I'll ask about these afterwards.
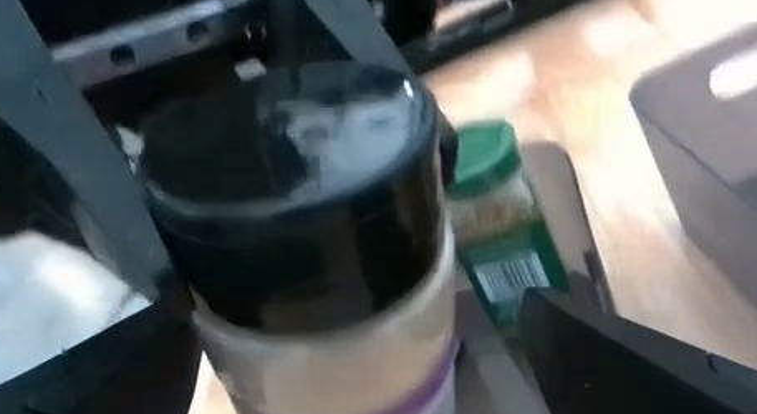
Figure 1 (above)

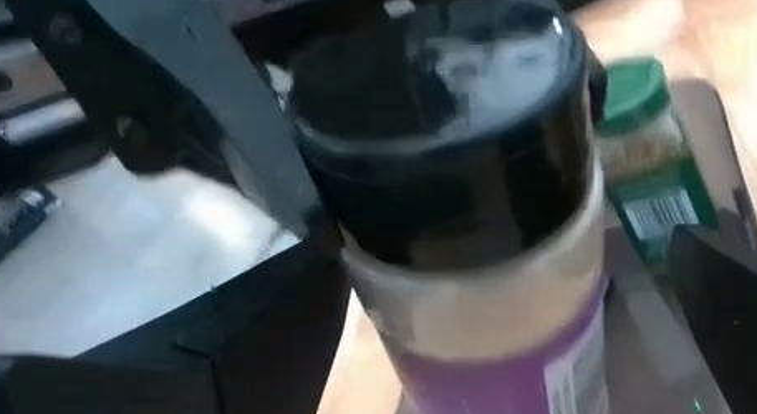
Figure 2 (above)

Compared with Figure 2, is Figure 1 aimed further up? yes
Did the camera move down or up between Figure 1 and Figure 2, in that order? down
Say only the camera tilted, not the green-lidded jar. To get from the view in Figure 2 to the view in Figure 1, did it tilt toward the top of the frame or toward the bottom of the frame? toward the top of the frame
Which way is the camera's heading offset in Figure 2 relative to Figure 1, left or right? left
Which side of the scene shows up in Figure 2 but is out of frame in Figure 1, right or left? left
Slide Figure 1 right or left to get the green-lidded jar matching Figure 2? right
